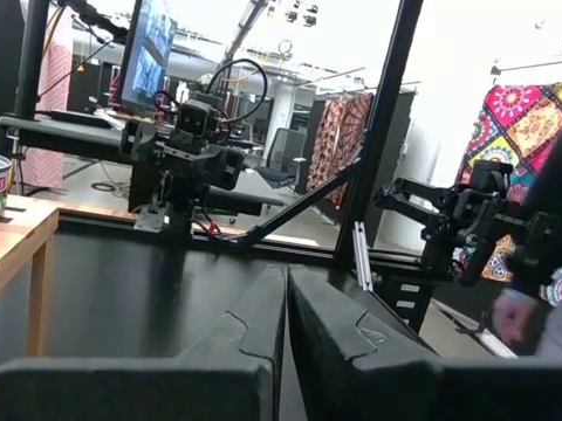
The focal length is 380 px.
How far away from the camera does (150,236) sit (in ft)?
2.465

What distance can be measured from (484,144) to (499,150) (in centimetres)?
13.4

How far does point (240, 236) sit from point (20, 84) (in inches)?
30.00

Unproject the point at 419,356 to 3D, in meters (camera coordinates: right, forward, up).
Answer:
(0.020, 0.057, -0.021)

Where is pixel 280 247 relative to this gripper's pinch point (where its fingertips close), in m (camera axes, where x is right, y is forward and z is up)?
(-0.005, 0.760, -0.064)

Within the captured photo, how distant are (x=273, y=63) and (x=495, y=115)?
3021 mm

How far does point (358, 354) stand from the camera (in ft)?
0.195

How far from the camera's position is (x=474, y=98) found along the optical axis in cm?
434.6

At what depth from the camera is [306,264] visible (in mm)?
832

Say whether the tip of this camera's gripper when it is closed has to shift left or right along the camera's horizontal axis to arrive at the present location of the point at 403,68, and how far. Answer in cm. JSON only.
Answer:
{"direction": "right", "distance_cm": 23.8}

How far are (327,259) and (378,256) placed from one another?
6.91 inches

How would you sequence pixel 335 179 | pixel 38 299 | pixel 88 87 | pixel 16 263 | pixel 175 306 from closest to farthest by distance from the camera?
pixel 16 263 → pixel 38 299 → pixel 175 306 → pixel 335 179 → pixel 88 87

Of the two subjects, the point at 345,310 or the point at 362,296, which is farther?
the point at 362,296

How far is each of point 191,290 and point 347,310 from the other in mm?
519

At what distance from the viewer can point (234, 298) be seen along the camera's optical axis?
22.77 inches

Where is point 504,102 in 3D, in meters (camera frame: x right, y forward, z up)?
(1.739, 3.100, 0.848)

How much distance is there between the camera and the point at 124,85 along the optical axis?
1.027m

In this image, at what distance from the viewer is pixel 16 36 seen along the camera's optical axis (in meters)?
2.999

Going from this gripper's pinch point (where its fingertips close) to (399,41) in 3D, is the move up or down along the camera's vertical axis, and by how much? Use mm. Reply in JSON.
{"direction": "up", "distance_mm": 345}

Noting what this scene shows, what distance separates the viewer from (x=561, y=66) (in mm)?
3783

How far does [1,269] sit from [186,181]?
1.856ft

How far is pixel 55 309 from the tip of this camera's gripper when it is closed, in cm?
42.4

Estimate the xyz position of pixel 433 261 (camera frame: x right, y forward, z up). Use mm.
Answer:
(358, 922, -120)

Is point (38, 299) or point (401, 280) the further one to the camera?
point (401, 280)

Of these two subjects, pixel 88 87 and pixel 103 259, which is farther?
pixel 88 87

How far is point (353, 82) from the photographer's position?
5362 millimetres

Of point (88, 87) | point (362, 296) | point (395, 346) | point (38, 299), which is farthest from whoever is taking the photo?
point (88, 87)
